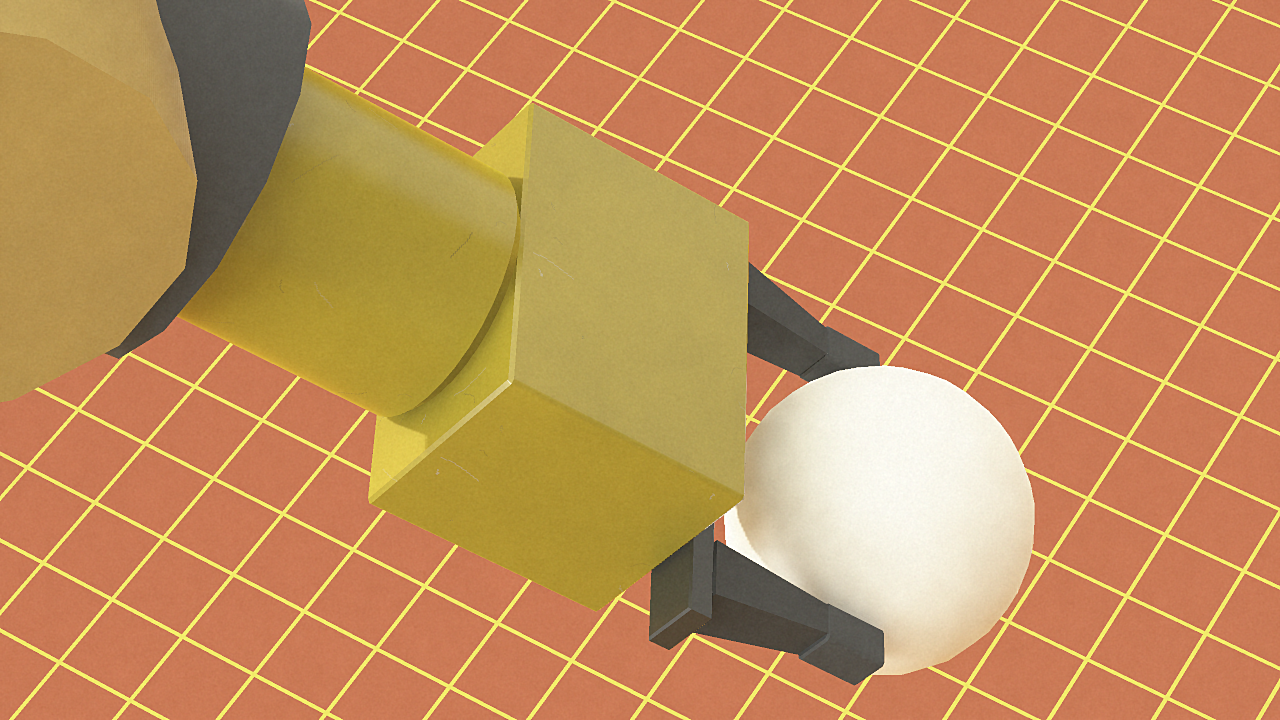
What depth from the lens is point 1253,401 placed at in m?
1.036

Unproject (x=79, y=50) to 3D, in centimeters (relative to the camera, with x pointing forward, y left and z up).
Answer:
(59.2, 9.4, 5.2)

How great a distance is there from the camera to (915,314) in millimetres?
1059

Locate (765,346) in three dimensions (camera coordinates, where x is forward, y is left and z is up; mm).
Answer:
(768, -27, 3)

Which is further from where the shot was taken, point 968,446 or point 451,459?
point 968,446

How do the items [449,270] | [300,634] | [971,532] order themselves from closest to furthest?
[449,270]
[971,532]
[300,634]

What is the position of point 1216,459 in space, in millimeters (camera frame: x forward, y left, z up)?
(1024, -168, -29)

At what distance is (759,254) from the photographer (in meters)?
1.074

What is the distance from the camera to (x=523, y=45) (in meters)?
1.130

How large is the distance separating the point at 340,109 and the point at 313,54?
46.0cm

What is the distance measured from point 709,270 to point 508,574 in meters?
0.295

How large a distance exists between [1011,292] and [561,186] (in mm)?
378

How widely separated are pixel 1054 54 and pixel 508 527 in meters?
0.468

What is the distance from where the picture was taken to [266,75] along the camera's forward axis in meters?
0.646

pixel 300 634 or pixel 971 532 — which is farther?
pixel 300 634

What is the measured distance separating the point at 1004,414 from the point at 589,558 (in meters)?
0.347

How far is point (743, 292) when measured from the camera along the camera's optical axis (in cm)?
72.8

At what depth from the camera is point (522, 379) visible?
2.199 ft

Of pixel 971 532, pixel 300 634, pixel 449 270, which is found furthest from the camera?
pixel 300 634

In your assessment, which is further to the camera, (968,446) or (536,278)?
(968,446)

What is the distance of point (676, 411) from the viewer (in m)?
0.694

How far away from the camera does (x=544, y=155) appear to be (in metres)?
0.710

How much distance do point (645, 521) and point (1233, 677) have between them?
32.7 cm
